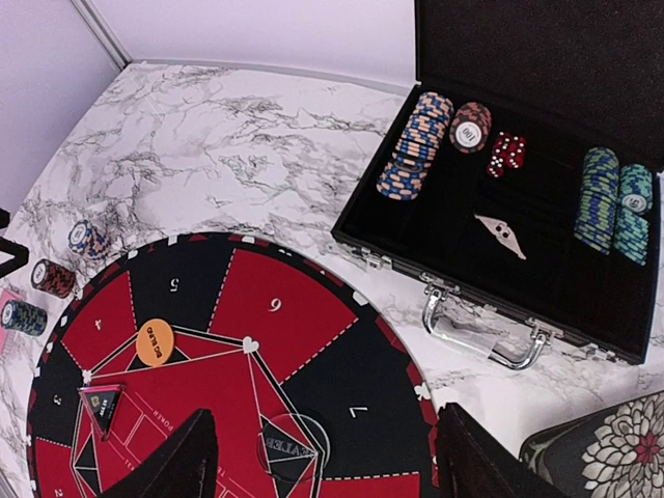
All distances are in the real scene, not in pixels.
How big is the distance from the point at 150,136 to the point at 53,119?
11.97 inches

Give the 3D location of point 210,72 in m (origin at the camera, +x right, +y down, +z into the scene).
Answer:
(-0.181, -0.279, 0.509)

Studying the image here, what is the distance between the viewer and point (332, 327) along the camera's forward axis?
0.987ft

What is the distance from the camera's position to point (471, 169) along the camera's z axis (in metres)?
0.328

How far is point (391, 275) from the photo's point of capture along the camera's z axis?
31.3 centimetres

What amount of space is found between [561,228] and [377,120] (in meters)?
0.232

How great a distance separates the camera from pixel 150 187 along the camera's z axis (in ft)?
1.389

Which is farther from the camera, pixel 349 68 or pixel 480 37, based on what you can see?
pixel 349 68

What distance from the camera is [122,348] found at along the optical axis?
1.089ft

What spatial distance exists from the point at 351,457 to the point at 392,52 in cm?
42.1

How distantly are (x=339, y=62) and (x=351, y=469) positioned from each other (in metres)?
0.459

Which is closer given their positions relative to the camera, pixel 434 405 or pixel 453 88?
pixel 434 405

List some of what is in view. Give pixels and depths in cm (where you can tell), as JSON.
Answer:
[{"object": "open black case", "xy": [457, 280], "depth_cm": 26.5}, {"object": "clear dealer disc", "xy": [293, 446]}, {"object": "orange disc", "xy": [155, 341], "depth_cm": 32.3}]

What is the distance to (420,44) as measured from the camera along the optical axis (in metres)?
0.318

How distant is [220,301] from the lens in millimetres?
332

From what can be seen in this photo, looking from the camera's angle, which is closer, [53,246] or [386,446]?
[386,446]

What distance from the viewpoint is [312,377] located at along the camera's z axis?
0.286m

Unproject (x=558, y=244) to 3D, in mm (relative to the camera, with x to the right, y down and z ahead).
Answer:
(217, -2, 282)
